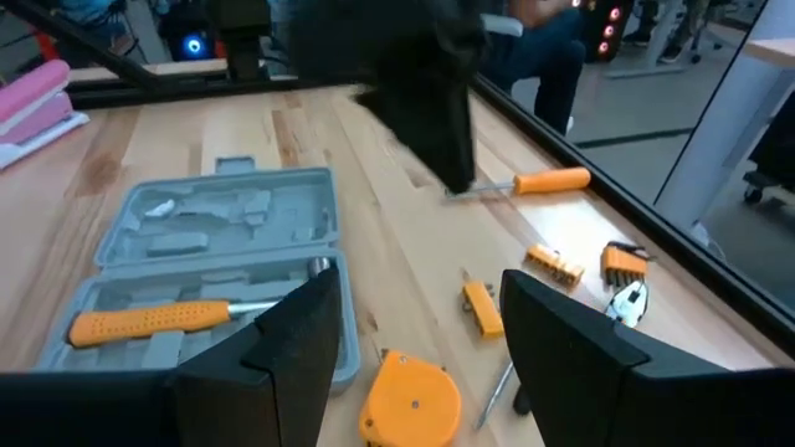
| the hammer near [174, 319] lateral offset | Left: 16.9 centimetres |
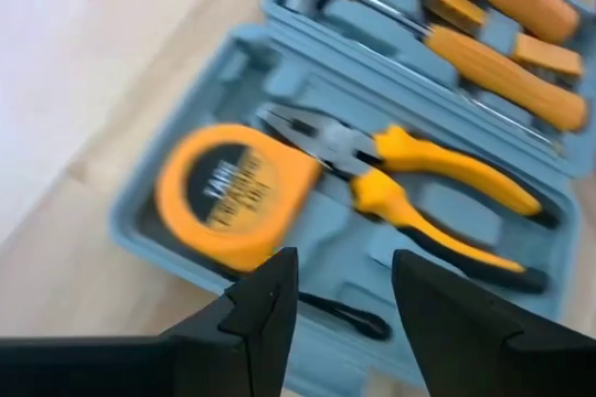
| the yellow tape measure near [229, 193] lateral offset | Left: 4.8 centimetres |
